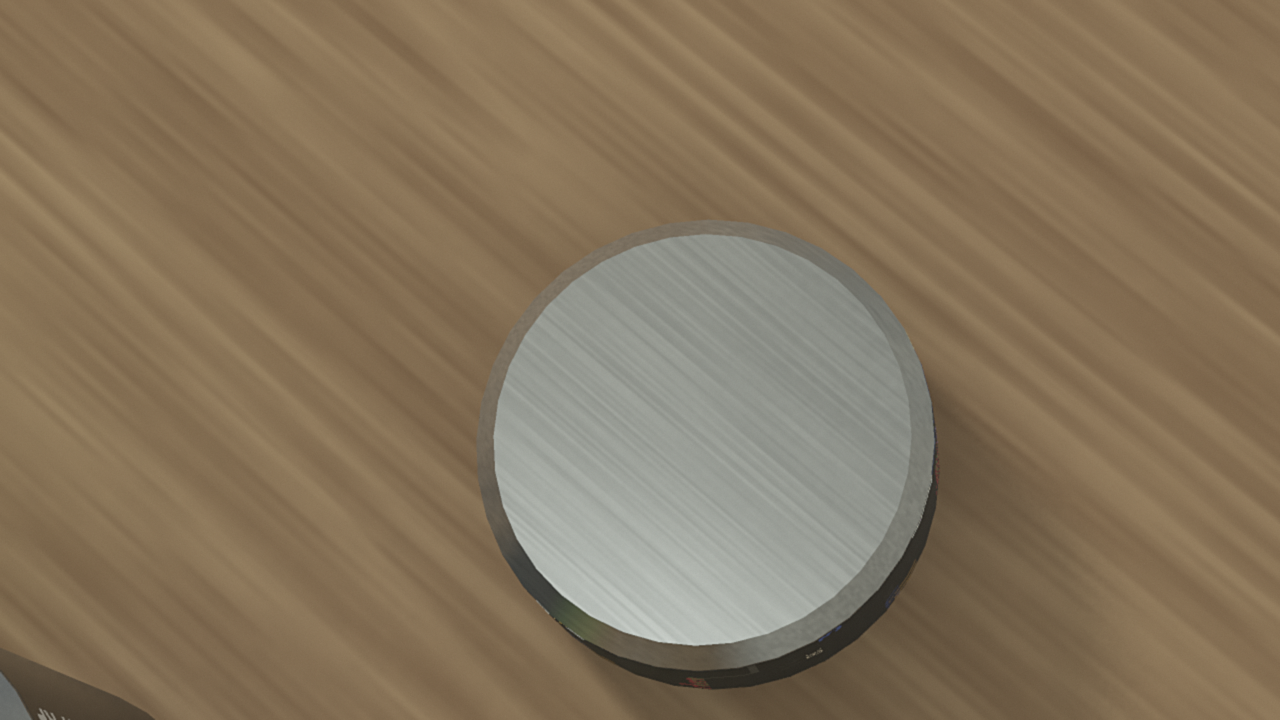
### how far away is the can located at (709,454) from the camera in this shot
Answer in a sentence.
The z-distance from the camera to the can located at (709,454) is 53.5 cm.

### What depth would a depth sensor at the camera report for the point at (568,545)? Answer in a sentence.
As far as I can tell, the point at (568,545) is 53.5 cm from the camera.

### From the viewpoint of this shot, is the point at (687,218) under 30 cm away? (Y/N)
N

